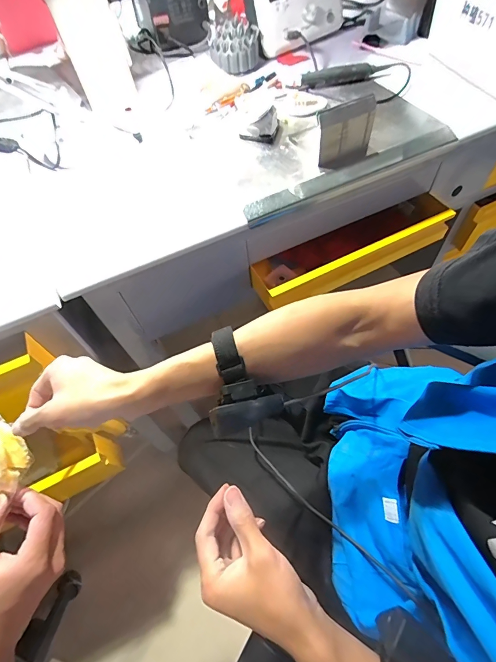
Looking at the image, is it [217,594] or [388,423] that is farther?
[388,423]

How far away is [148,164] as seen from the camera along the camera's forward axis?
0.639 m

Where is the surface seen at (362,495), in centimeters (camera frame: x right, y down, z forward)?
(15.7, 22.4, 47.7)

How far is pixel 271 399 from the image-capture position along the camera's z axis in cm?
34.2

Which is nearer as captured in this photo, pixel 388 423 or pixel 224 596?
pixel 224 596

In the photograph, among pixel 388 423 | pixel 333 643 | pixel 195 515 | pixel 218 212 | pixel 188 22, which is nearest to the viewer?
pixel 333 643

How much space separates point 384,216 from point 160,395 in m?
0.614

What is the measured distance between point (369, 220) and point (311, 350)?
18.93 inches

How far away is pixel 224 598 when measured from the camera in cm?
28.3

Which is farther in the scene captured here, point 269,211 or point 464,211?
point 464,211

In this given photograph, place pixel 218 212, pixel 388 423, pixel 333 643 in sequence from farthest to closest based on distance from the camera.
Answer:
pixel 218 212, pixel 388 423, pixel 333 643

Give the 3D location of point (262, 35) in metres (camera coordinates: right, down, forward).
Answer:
(0.031, -0.616, 0.728)

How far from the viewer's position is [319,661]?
0.269 meters

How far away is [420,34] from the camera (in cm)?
74.1

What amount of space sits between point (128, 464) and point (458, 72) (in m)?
1.374

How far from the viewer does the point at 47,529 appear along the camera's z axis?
336mm

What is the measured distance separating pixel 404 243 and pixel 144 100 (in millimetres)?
575

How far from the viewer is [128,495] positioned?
123.6 cm

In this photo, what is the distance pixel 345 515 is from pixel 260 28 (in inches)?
36.11

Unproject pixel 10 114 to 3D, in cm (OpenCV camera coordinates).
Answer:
(-49.6, -45.3, 73.1)

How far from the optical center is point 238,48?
696 millimetres

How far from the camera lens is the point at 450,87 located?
2.385ft

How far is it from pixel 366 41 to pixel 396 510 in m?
0.885
